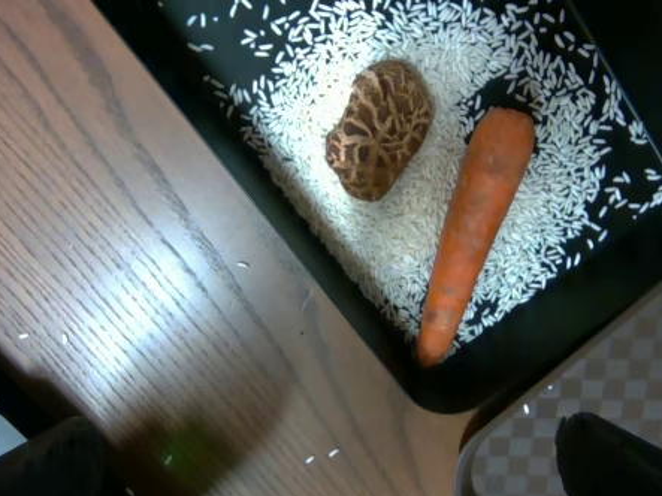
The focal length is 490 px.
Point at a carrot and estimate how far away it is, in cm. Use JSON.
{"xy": [501, 142], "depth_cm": 22.1}
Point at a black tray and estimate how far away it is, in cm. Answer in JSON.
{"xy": [631, 29], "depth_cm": 21.8}
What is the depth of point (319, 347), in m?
0.272
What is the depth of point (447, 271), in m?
0.243
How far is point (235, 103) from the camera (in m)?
0.241
